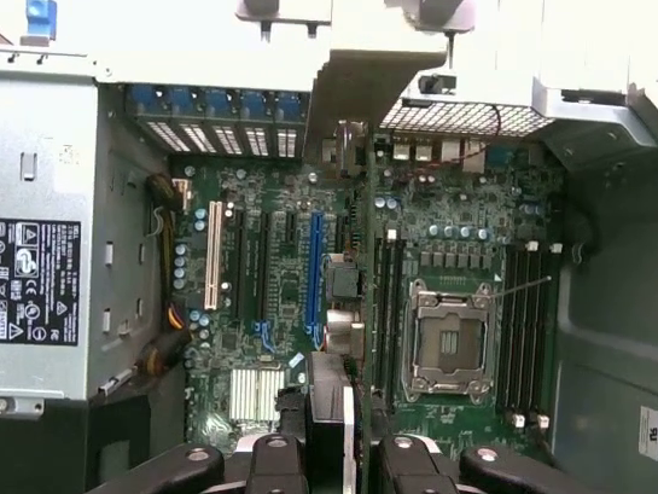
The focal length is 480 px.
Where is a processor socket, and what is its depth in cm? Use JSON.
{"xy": [444, 335], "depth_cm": 39.4}
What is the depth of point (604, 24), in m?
0.414
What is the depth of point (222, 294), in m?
0.387
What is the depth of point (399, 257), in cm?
38.8
